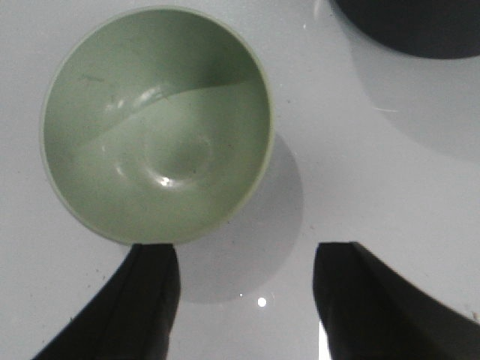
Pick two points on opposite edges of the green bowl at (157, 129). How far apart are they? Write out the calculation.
Real span ≈ 13.4 cm
Edge pixels: (42, 125), (271, 125)
Apparent span = 271 − 42 = 229 px
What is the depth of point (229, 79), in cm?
24.3
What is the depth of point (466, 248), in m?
0.233
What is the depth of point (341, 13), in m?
0.266
